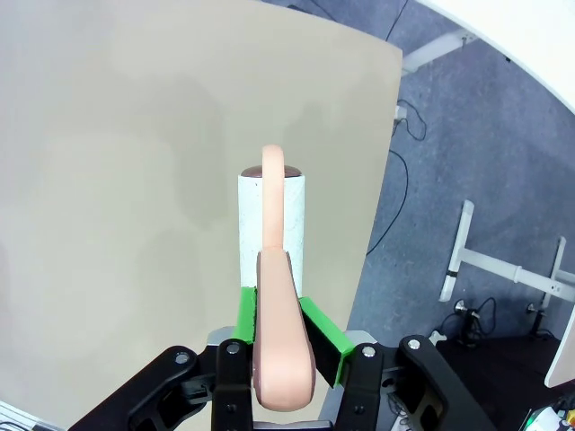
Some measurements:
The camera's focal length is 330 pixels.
* **distance camera to the white roll at pixel <251, 224> (inches):** 8
* **3D dist the surface at <290, 122> to the white roll at pixel <251, 224> (inches):** 7
* **the surface at <48, 375> camera depth (inches):** 13
* **line length the surface at <48, 375> to the surface at <498, 60> (inches):** 89
